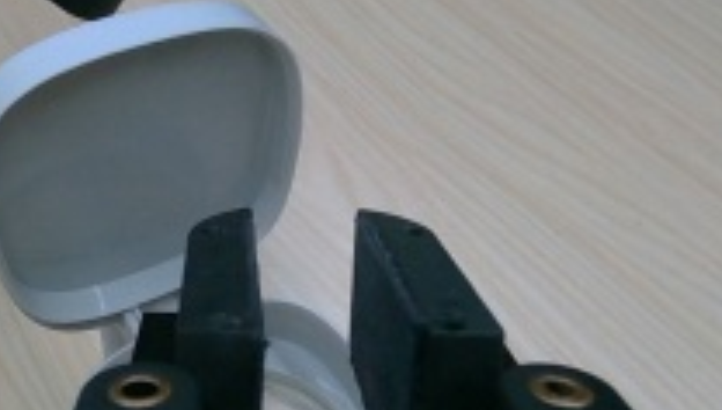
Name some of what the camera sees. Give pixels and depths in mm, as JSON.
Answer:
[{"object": "lid", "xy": [137, 158], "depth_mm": 157}]

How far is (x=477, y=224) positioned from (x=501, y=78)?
11.7 centimetres

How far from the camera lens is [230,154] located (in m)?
0.172

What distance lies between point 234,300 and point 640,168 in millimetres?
368

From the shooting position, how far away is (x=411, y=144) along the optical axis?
0.399m

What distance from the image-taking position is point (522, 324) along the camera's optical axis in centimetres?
33.4

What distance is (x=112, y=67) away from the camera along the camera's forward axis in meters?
0.138

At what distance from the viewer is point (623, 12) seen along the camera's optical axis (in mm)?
520

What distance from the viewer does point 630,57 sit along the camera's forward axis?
484mm

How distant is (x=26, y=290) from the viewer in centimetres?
16.3

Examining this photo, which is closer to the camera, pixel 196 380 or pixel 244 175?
pixel 196 380

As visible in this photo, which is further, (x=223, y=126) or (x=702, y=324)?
(x=702, y=324)

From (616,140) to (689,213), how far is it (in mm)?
55

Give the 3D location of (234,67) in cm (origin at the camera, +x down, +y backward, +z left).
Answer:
(-2.8, -15.3, 2.6)

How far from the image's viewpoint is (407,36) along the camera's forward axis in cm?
46.4

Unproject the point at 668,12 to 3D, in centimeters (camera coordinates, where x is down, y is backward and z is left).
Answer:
(-12.4, -52.8, -19.4)

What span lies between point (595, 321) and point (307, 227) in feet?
0.428

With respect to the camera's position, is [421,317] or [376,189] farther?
[376,189]
